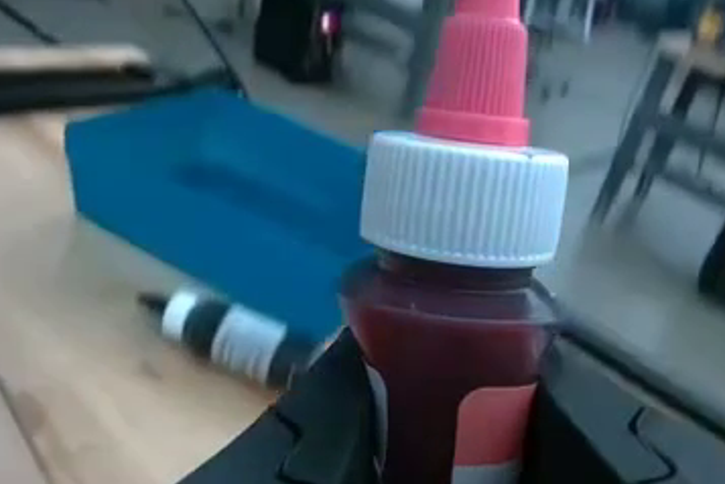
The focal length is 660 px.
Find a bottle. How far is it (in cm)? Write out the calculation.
Position in the image: (451, 316)
Endpoints: (346, 273), (543, 288)
Apparent span = √((543 − 346)² + (288 − 273)²) = 198 px
True span ≈ 2.5 cm
Depth = focal length × true span ÷ apparent span = 660 × 2.5 ÷ 198 = 8.3 cm
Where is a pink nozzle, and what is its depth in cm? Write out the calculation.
Position in the image: (474, 110)
Endpoints: (439, 44), (526, 44)
Apparent span = 526 − 439 = 87 px
True span ≈ 1.1 cm
Depth = focal length × true span ÷ apparent span = 660 × 1.1 ÷ 87 = 8.3 cm
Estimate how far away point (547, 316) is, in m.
0.081
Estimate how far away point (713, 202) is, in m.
3.060
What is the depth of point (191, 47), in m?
3.593
